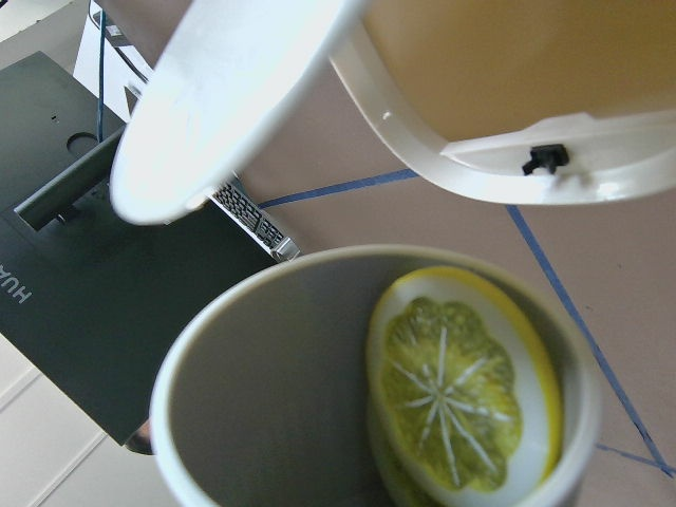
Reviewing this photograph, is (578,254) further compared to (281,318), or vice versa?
(578,254)

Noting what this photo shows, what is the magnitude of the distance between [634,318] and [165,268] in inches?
22.67

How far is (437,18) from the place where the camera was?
210 millimetres

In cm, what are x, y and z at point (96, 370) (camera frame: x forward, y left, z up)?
(63.5, 31.6, -15.4)

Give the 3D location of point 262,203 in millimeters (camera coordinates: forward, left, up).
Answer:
(705, 111, 70)

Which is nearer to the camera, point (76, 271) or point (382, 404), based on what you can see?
point (382, 404)

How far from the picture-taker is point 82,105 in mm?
755

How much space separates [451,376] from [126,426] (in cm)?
61.5

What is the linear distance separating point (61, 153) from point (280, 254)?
1.155 ft

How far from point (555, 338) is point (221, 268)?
652 mm

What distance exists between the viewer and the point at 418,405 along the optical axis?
0.426ft

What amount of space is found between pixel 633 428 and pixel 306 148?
441 millimetres

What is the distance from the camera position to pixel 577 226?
35.0cm

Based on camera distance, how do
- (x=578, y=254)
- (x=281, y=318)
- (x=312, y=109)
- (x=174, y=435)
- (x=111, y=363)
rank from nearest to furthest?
(x=174, y=435) < (x=281, y=318) < (x=578, y=254) < (x=312, y=109) < (x=111, y=363)

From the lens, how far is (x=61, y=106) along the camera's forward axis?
74.3cm

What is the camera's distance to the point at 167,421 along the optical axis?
10.7 centimetres

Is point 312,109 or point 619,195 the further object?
point 312,109

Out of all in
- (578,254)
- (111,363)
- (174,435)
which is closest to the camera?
(174,435)

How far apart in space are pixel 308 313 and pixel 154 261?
617 millimetres

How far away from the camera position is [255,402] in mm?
131

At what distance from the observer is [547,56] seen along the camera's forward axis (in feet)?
0.709

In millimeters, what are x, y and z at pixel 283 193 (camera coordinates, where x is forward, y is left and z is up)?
(633, 72, 75)

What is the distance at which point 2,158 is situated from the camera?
2.263 ft
